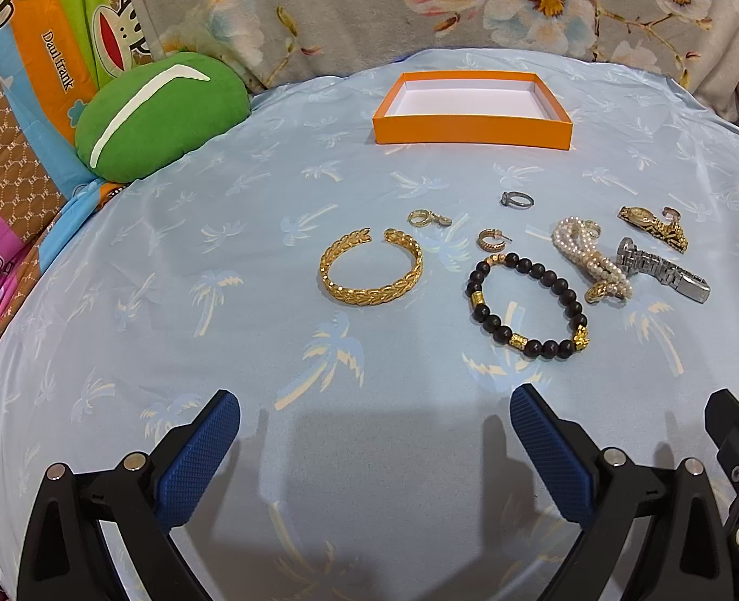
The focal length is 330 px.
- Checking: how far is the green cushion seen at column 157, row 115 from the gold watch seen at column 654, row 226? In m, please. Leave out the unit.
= 0.688
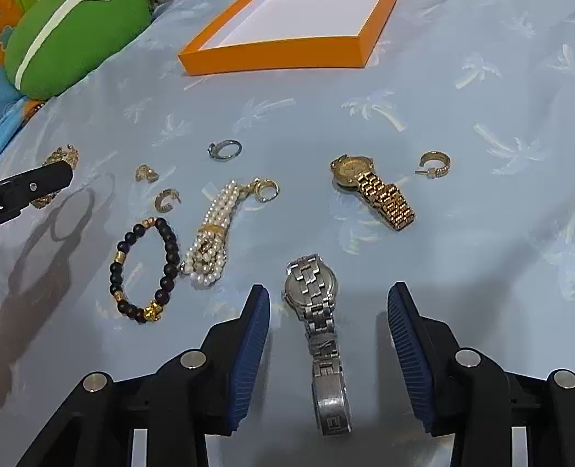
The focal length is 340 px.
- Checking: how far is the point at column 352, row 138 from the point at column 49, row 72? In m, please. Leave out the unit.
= 0.657
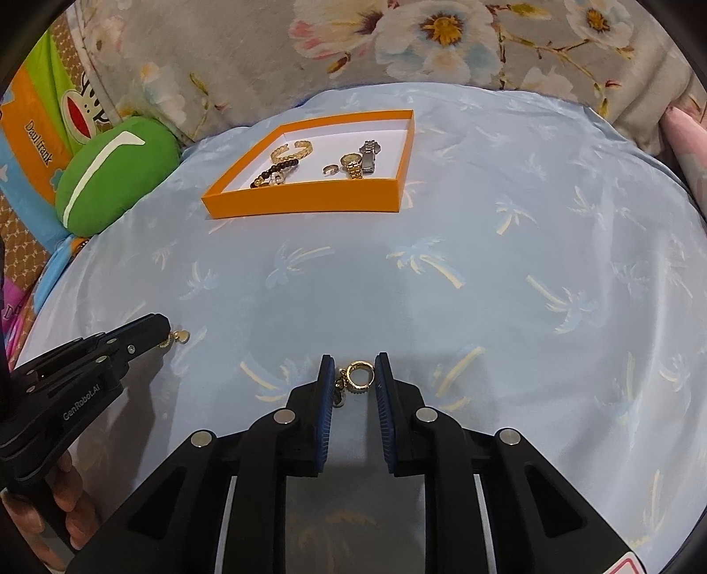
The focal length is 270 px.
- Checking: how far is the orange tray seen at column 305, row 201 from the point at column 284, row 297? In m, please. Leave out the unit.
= 0.098
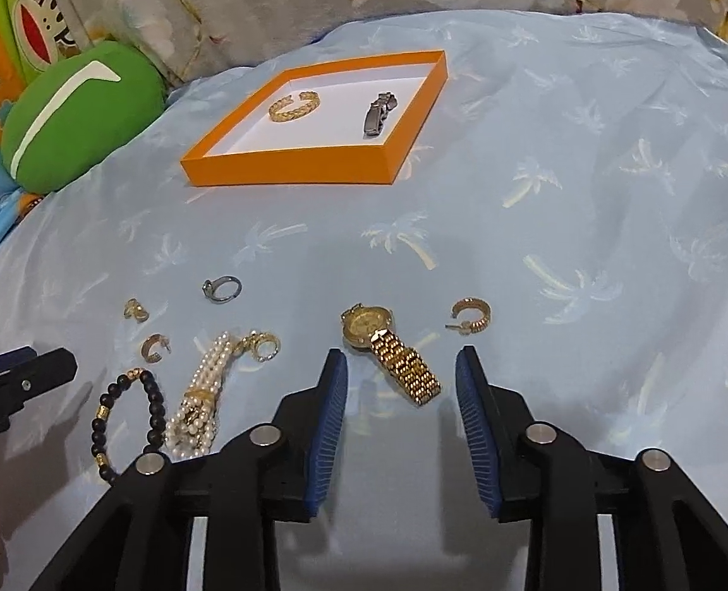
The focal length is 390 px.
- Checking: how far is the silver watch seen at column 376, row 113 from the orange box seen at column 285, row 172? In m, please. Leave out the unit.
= 0.097
